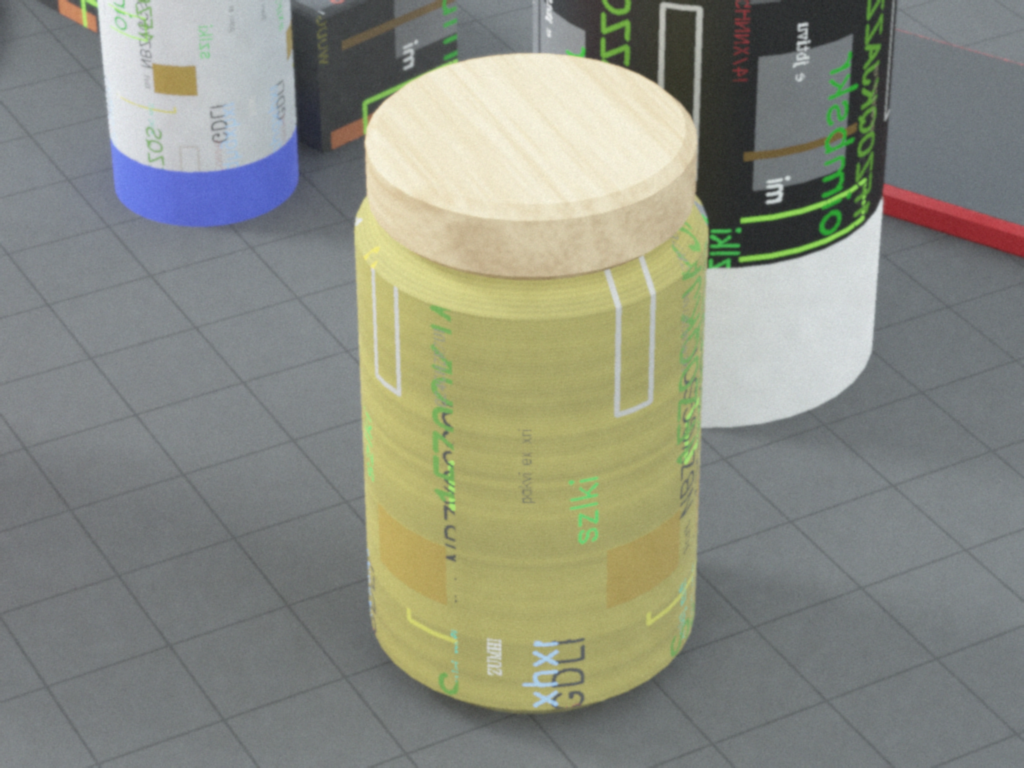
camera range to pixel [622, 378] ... 52 centimeters
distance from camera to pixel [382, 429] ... 54 centimeters
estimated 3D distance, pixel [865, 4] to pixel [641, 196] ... 12 centimeters
